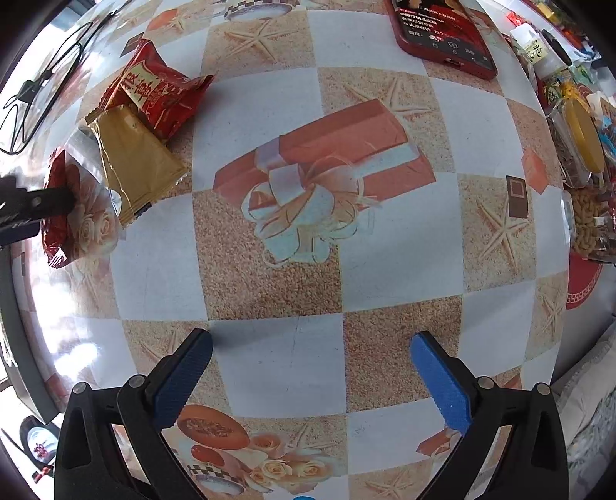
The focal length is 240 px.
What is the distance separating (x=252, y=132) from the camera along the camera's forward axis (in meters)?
0.109

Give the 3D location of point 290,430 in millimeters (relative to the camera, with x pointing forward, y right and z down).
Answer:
(133, -14, 115)

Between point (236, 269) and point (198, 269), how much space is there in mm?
23

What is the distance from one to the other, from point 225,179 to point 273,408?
0.138 m

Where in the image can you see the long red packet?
(57,230)

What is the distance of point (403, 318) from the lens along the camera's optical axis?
0.122 metres

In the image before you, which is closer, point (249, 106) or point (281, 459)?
point (249, 106)

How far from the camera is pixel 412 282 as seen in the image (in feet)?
0.390

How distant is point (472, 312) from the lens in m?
0.122

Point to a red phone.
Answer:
(442,34)

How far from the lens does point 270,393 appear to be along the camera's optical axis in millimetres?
128

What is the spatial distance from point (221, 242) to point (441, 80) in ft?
0.556

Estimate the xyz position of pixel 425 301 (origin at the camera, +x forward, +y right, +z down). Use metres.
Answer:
(0.120, 0.064, 0.022)

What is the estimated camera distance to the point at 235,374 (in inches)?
4.96

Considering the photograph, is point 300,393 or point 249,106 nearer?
point 249,106

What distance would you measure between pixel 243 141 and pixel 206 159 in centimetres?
2.3

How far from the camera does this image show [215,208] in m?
0.114

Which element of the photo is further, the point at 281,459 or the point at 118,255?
the point at 281,459

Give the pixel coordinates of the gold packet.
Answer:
(134,162)

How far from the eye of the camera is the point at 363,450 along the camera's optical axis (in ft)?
0.448
